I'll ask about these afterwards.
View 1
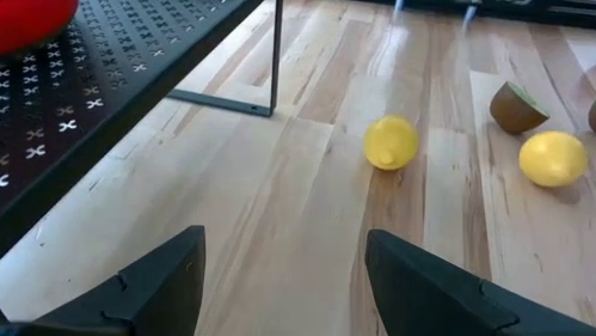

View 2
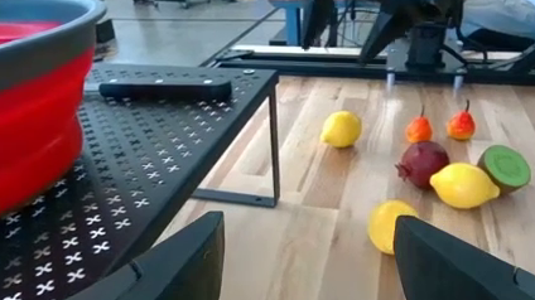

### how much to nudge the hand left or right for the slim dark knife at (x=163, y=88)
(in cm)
Left: 9.6 cm.

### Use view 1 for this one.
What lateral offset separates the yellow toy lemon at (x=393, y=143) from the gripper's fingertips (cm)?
Right: 10.0 cm.

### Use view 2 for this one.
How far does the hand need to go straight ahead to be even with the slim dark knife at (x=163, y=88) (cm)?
21.2 cm.

